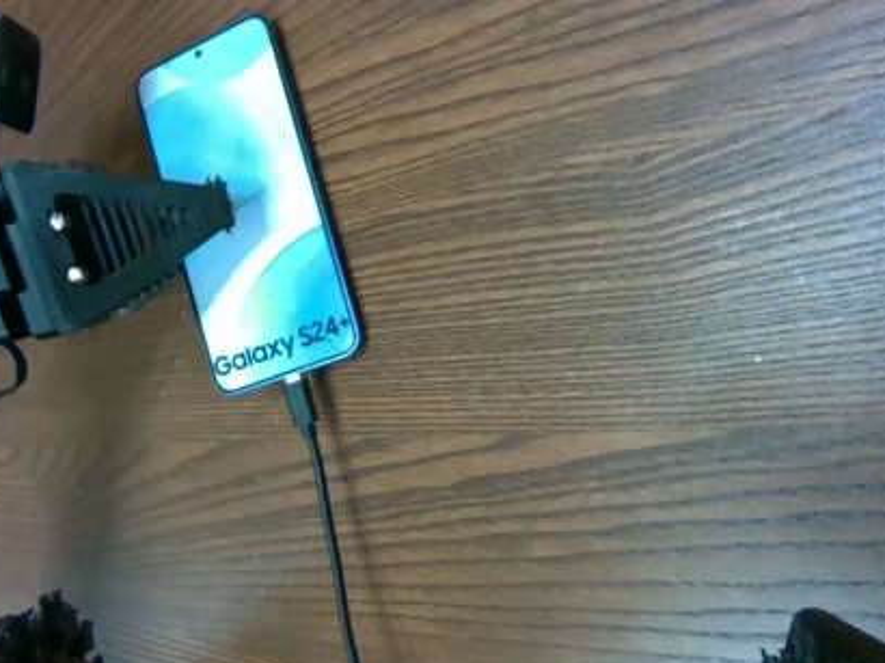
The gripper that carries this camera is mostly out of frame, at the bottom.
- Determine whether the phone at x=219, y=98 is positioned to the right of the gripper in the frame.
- no
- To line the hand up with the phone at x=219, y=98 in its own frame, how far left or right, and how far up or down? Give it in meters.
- left: 0.104 m and up: 0.059 m
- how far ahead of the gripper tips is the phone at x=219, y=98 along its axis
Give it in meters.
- 0.269 m
